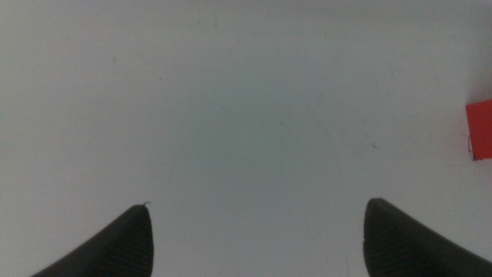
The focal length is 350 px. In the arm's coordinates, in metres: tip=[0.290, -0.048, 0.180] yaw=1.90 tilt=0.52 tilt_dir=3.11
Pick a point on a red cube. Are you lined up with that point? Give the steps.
Red cube: pixel (479, 110)
Spot straight below the gripper: (214, 197)
Gap right in the image ~ 0.242 m
Gap up in the image ~ 0.066 m
Image right, in the arm's axes = (cos(yaw), sin(yaw)) = (cos(1.90), sin(1.90)) = (-0.323, 0.946)
Image up, in the arm's axes = (-sin(yaw), cos(yaw)) = (-0.946, -0.323)
Move = gap right * image right + gap up * image up = 0.242 * (-0.323, 0.946) + 0.066 * (-0.946, -0.323) = (-0.141, 0.208) m
Target = tip + move = (0.290, -0.048) + (-0.141, 0.208) = (0.149, 0.160) m
Distance to move = sqrt((-0.141)**2 + 0.208**2) = 0.251 m
Lined up (within 0.02 m)? 0.251 >= 0.02, so no
